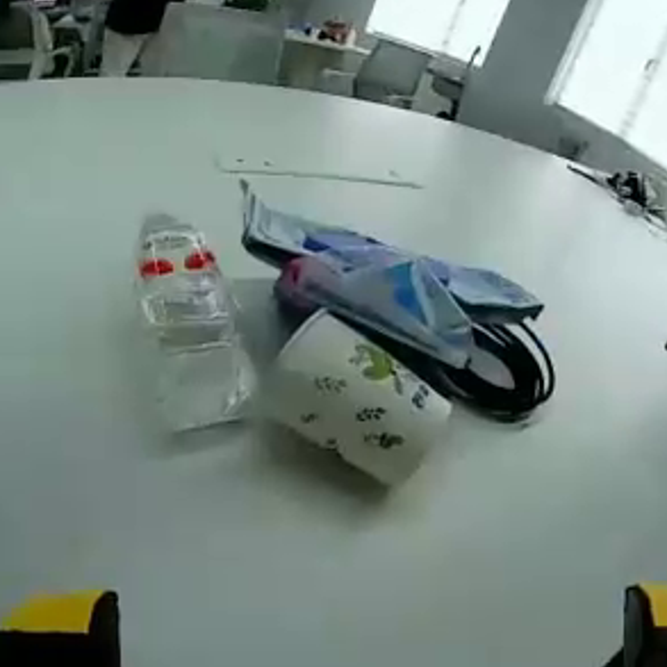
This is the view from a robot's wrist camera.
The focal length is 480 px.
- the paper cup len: 81 millimetres
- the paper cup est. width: 52 millimetres
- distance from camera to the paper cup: 215 millimetres
